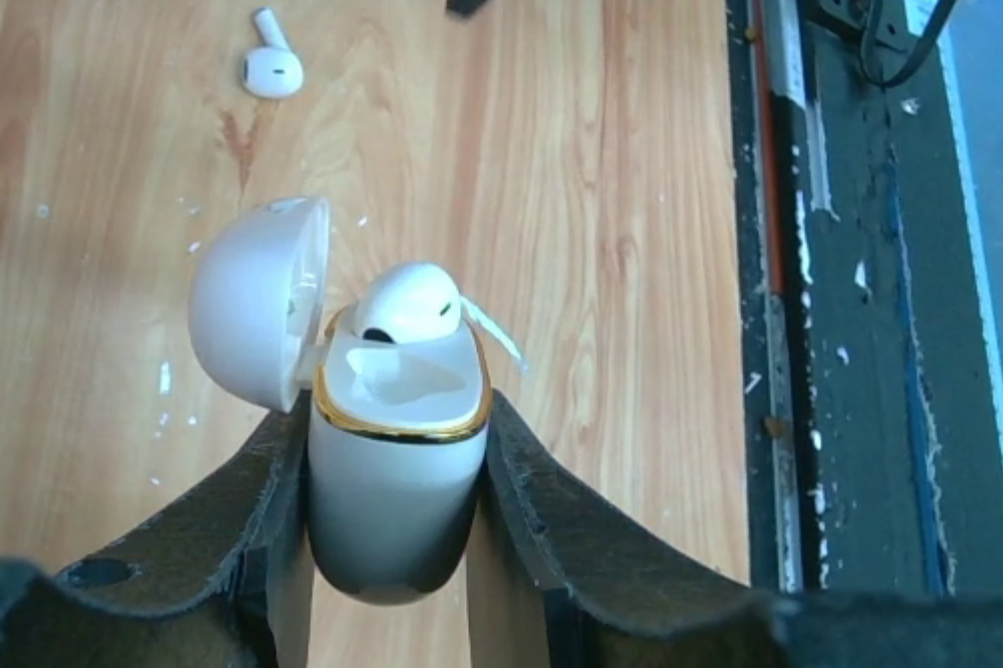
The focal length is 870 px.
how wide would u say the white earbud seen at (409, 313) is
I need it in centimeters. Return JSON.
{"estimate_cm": 1.6}

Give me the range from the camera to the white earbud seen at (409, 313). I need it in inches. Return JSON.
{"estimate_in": 4.9}

